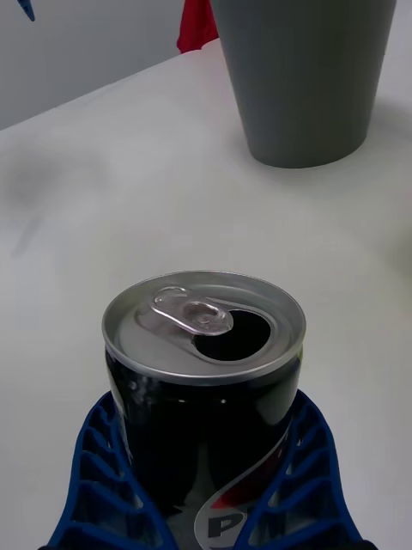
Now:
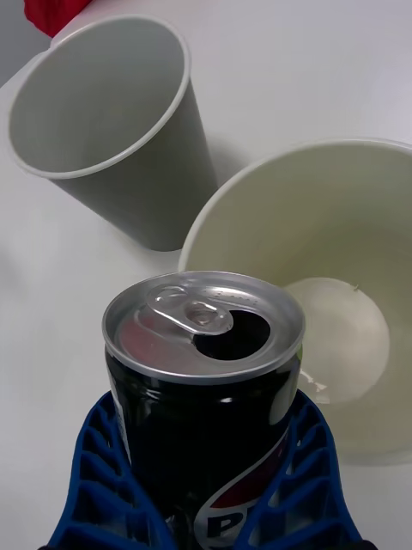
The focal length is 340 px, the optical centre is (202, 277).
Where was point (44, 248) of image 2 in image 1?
[147, 160]
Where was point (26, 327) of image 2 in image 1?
[100, 216]
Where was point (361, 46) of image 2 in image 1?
out of view
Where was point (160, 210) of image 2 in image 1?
[325, 62]
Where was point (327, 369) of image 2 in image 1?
out of view
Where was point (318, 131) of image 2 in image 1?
out of view
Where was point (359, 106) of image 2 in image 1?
out of view
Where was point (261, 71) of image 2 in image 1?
out of view
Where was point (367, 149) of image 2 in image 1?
out of view
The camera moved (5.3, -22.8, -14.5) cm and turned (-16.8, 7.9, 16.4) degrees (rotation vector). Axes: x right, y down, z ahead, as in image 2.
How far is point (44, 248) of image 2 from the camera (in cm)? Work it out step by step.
Same point in image 1: (147, 160)
Lens distortion: small
Without the rotation = (147, 160) rotated by (16.8, -7.9, -16.4) degrees = (31, 59)
Parallax in y = 59 - 248 = -189 px
Pixels from centre = 59 - 277 = -218 px
Depth = (focal length * move down - pixels from centre * move ahead) / parallax = (340 * (-22.8) - (-218) * (-14.5)) / (-189) = (-7752 - 3161) / (-189) = -10913 / (-189) = 57.7 cm
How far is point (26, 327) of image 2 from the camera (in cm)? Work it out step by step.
Same point in image 1: (100, 216)
Lens distortion: small
Without the rotation = (100, 216) rotated by (16.8, -7.9, -16.4) degrees = (3, 143)
Parallax in y = 143 - 327 = -184 px
Pixels from centre = 143 - 277 = -134 px
Depth = (focal length * move down - pixels from centre * move ahead) / parallax = (340 * (-22.8) - (-134) * (-14.5)) / (-184) = (-7752 - 1943) / (-184) = -9695 / (-184) = 52.7 cm
